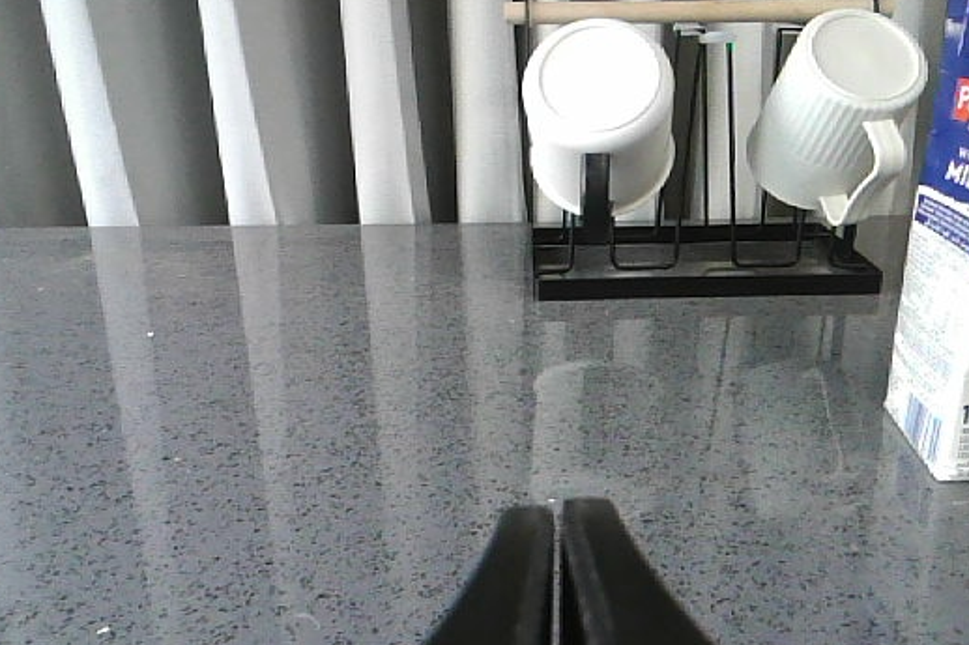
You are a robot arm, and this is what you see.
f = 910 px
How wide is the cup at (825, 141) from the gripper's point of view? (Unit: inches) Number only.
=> 3
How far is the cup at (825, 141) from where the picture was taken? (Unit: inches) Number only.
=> 21
